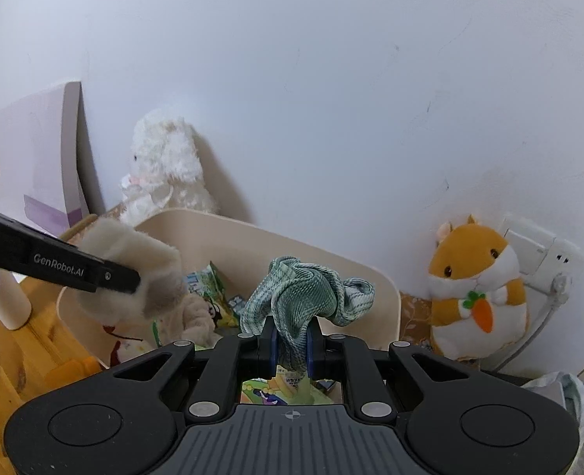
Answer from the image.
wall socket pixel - 540,256
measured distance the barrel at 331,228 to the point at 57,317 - Barrel not found.
